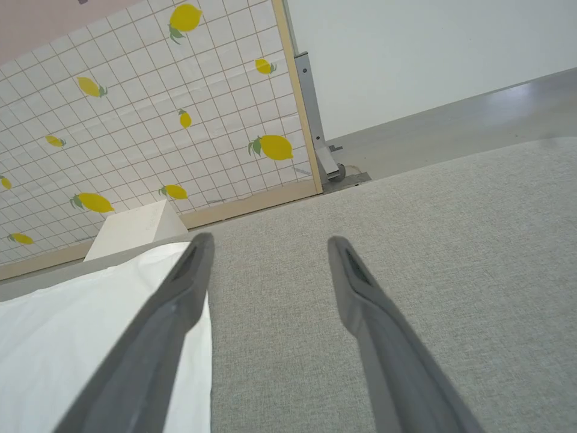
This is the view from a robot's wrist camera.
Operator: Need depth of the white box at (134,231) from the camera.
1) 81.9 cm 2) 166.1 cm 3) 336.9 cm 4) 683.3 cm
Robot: 1
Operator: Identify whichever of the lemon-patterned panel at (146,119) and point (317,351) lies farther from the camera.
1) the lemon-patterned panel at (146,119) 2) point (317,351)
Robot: 1
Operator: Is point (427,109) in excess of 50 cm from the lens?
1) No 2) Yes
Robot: 2
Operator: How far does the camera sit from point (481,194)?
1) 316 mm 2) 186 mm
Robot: 1
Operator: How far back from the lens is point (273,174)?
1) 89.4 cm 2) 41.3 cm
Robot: 1
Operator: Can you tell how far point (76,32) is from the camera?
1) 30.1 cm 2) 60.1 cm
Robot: 2
